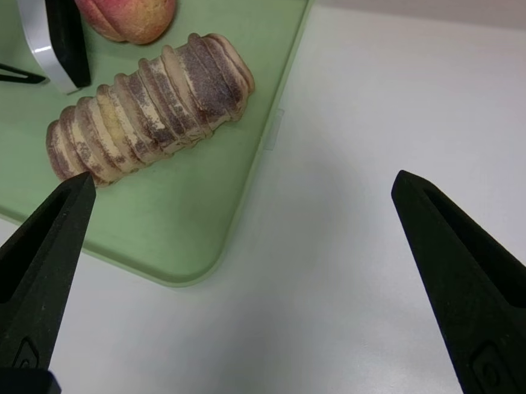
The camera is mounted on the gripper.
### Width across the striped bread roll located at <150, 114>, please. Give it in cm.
About 6.3 centimeters.

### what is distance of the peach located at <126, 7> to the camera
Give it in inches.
I'd estimate 10.4 inches.

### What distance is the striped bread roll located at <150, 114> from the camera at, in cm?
About 25.3 centimeters.

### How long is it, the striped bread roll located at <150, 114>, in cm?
It measures roughly 14.8 centimeters.

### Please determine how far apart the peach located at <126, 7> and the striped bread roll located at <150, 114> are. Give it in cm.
Best guess: 7.8 centimeters.

